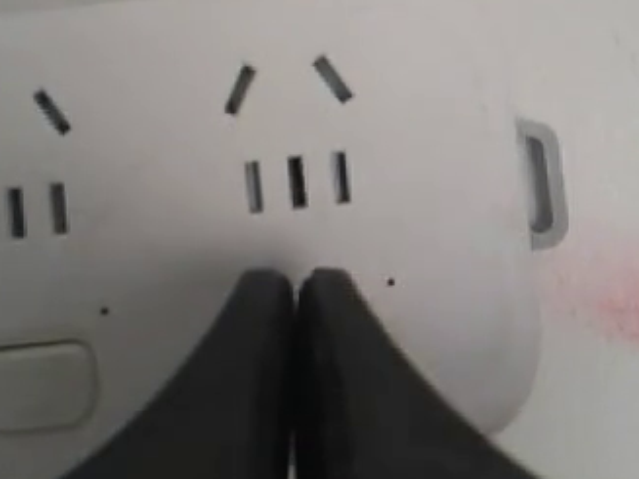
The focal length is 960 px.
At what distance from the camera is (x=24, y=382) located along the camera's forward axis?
0.472ft

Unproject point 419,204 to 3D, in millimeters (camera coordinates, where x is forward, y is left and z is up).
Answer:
(138, -14, 5)

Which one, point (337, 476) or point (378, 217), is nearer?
point (337, 476)

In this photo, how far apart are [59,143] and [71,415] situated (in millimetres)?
40

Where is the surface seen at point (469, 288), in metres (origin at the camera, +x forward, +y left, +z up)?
(0.139, -0.021, -0.007)

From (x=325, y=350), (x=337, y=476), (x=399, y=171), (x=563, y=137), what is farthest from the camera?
(x=563, y=137)

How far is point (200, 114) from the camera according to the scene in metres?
0.139

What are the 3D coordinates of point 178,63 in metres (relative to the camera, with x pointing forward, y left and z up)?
(0.138, 0.021, 0.026)

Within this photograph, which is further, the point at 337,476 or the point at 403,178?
the point at 403,178

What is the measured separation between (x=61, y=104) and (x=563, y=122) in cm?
8.1

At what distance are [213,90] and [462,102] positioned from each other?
0.117 ft

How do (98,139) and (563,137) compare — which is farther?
(563,137)

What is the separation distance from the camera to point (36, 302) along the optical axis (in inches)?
5.62

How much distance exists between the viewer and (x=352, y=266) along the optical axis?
0.139m

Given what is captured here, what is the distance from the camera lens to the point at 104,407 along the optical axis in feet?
0.471

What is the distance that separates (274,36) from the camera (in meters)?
0.137

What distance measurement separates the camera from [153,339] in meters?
0.142

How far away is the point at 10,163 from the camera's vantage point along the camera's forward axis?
0.463 ft

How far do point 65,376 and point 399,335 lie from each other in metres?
0.049

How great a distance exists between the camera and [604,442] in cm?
16.7

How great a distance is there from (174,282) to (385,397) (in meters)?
0.061

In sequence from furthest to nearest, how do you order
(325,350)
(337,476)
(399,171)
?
(399,171)
(325,350)
(337,476)
